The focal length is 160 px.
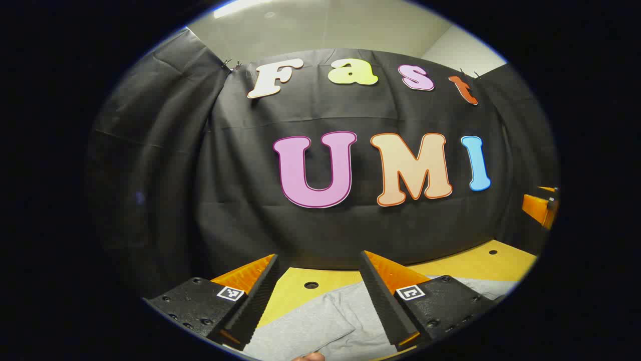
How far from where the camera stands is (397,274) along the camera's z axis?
0.295 feet

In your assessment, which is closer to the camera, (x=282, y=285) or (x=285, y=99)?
(x=282, y=285)

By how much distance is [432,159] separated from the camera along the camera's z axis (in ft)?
1.68

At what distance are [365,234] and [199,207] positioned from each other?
0.71 meters

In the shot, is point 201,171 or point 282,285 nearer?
point 282,285

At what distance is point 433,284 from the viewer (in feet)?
0.19

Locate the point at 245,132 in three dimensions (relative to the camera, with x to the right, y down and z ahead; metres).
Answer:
(-0.325, -0.247, 0.612)

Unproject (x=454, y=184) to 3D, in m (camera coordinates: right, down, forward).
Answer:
(0.546, 0.009, 0.486)

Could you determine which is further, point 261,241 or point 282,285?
point 261,241

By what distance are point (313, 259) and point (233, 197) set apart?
0.44 meters

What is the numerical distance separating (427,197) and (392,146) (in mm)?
259

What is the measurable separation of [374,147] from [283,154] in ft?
1.13

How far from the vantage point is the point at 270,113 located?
2.008ft

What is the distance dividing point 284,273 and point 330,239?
0.939 feet

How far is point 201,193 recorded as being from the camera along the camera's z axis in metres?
0.57

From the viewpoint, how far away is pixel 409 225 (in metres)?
0.52

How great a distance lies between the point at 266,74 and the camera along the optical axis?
0.64 metres

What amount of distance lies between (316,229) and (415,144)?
0.54m

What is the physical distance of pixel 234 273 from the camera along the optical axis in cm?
9.2

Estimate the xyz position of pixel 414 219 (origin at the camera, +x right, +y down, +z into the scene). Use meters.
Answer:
(0.357, 0.159, 0.516)

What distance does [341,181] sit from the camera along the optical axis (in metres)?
0.56
